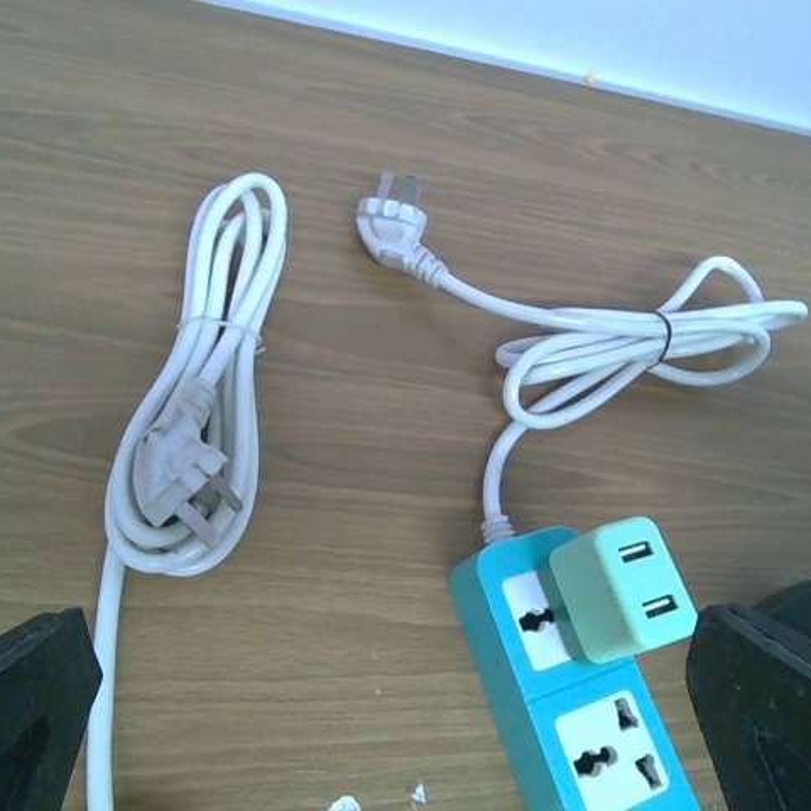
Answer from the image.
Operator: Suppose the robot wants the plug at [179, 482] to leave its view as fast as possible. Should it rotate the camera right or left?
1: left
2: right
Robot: 2
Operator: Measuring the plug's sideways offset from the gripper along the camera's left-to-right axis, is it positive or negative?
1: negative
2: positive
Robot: 1
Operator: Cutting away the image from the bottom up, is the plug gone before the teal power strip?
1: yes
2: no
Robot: 2
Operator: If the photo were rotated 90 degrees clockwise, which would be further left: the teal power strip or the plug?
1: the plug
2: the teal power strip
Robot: 2
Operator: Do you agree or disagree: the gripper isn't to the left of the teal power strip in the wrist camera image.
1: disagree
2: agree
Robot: 1
